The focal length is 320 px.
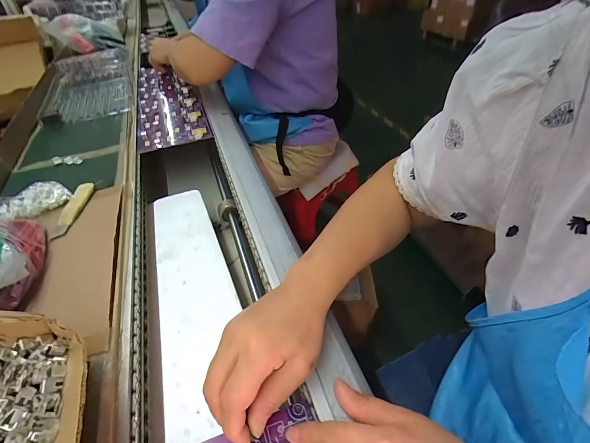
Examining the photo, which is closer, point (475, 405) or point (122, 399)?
point (122, 399)

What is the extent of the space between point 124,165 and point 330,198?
0.683 m

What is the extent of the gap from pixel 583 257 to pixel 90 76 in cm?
116.9

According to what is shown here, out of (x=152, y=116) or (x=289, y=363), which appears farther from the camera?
(x=152, y=116)

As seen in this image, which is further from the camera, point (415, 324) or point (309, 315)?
point (415, 324)

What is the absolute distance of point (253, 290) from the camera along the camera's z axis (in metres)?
0.460

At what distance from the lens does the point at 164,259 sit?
1.505 ft

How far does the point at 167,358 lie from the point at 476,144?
374mm

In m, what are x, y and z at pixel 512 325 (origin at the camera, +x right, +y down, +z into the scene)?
(0.182, 0.087, 0.264)

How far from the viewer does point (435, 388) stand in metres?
0.415

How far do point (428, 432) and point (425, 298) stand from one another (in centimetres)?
100.6

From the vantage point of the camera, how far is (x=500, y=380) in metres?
0.305

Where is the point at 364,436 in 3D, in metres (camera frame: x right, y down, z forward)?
(0.046, 0.140, 0.206)

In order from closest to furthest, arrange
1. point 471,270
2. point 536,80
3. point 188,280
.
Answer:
point 536,80 < point 188,280 < point 471,270

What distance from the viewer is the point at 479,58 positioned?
0.241 m

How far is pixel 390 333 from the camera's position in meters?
1.191

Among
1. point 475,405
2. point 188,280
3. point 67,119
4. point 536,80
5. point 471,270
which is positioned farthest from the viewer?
point 471,270

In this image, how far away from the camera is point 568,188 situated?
0.692 ft

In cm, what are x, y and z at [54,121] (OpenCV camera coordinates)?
(-52.2, -21.8, 68.5)

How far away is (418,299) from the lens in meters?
1.146

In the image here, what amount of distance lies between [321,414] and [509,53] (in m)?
0.304

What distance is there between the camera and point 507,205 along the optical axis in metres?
0.251

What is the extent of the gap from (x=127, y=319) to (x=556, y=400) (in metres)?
0.379
